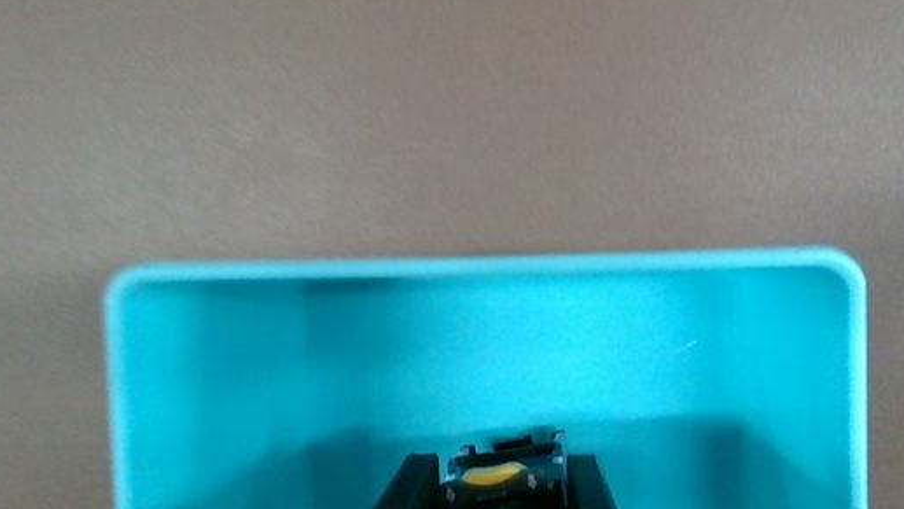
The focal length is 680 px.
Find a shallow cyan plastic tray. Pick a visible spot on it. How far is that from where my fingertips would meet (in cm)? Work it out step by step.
Where the fingertips would meet: pixel (503, 493), depth ≈ 16.4 cm
Shallow cyan plastic tray: pixel (278, 385), depth ≈ 18.2 cm
Forward = object depth - fingertip depth = 18.2 - 16.4 = 1.8 cm
Right of the fingertips ≈ -6.2 cm
Down from the fingertips ≈ -2.2 cm
Distance = √(forward² + right² + down²) = √(1.8² + (-6.2)² + (-2.2)²) = 6.8 cm
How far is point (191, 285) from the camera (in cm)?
14.5
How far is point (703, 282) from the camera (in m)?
0.189
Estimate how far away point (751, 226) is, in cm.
18.9
